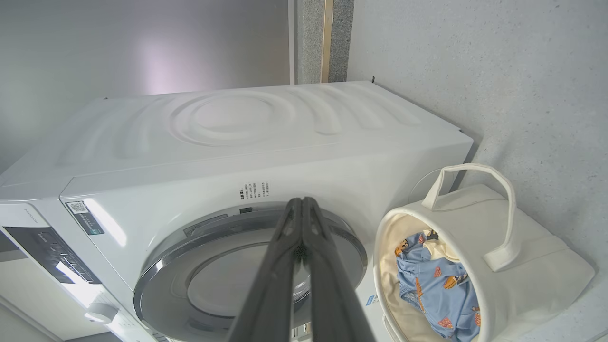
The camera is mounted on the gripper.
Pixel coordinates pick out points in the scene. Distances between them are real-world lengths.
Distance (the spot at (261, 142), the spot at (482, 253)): 38.9 cm
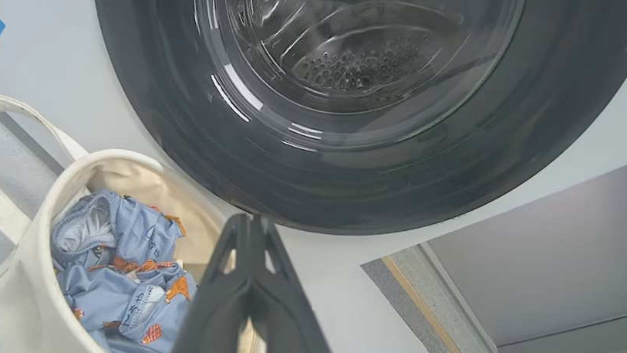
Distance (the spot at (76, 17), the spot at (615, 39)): 50.3 cm
